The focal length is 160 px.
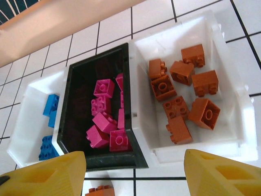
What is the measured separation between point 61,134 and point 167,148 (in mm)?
151

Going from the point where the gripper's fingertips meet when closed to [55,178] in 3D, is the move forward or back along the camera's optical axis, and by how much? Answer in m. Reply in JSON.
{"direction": "back", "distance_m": 0.031}

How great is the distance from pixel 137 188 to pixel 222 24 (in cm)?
30.6

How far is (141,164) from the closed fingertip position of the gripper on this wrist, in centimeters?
12.7

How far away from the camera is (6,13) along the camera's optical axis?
44.0 cm

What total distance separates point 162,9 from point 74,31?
0.920ft

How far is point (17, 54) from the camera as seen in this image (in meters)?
0.582

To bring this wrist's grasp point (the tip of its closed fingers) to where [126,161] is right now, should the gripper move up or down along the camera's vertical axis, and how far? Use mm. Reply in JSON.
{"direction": "down", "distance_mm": 49}

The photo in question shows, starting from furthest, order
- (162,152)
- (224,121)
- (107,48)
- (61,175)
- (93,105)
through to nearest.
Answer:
(107,48) > (93,105) > (224,121) > (162,152) > (61,175)

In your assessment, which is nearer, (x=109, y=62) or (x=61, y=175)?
(x=61, y=175)

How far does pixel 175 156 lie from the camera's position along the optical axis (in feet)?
0.626

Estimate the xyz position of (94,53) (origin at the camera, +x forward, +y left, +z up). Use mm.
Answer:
(405, 91, 116)

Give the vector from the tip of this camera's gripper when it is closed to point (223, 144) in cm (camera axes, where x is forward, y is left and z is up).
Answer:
(7.8, -9.8, -1.4)

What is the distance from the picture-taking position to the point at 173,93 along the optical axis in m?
0.249

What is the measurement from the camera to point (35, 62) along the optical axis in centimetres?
52.4

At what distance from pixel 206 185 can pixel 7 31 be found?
0.642 meters

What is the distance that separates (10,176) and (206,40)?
254 millimetres

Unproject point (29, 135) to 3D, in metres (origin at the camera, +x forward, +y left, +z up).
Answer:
(0.310, 0.196, -0.070)

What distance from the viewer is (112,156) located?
0.731 ft

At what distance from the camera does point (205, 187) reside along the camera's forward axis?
6.7 centimetres

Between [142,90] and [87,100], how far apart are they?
125mm

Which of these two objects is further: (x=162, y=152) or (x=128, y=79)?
(x=128, y=79)

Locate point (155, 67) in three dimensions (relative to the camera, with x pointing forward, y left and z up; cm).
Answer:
(26.5, -4.1, 5.3)

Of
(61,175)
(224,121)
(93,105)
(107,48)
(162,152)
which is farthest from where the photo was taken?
(107,48)

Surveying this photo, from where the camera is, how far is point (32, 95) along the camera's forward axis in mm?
337

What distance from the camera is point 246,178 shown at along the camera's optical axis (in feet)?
0.206

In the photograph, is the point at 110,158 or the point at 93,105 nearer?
the point at 110,158
